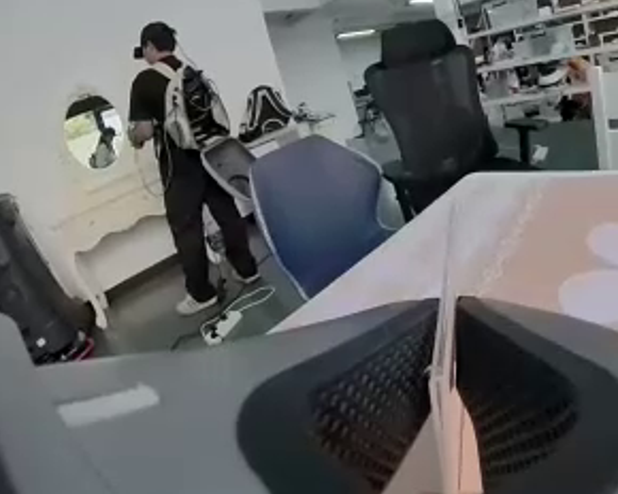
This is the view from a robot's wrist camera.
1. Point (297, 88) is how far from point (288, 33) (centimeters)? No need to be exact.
106 cm
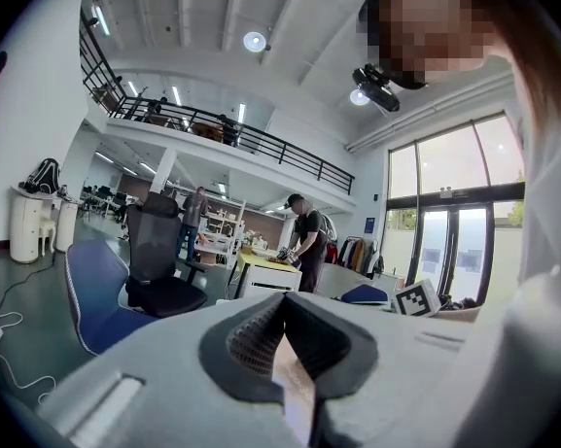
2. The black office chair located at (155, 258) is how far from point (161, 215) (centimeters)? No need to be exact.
36 cm
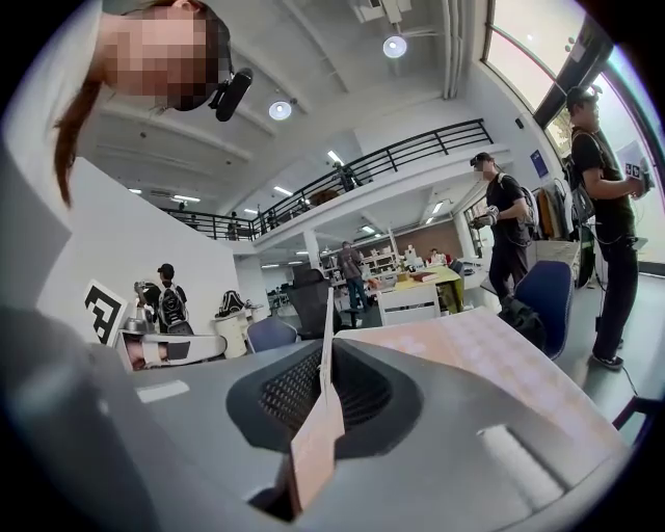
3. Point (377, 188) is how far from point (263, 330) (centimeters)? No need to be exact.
341 cm
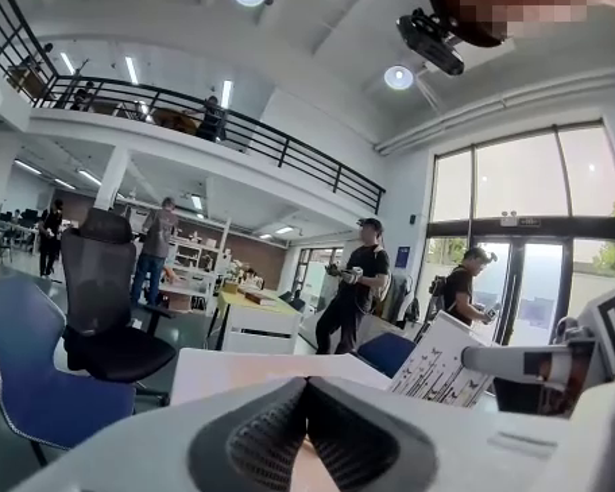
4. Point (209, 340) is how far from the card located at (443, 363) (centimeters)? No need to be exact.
275 cm
